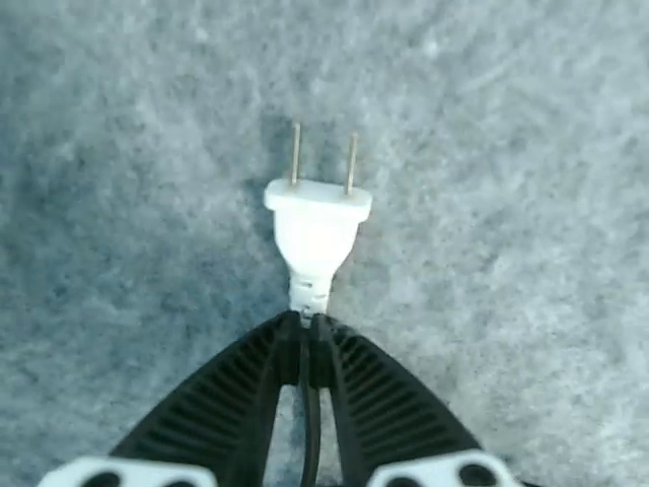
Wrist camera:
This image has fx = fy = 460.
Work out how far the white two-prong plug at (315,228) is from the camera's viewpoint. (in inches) 4.1 in
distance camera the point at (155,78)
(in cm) 10.6 cm
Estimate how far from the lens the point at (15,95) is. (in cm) 10.9 cm
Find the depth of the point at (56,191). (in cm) 11.8 cm
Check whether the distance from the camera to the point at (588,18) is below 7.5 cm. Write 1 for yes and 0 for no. 0
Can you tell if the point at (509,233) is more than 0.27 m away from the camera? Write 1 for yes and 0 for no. 0
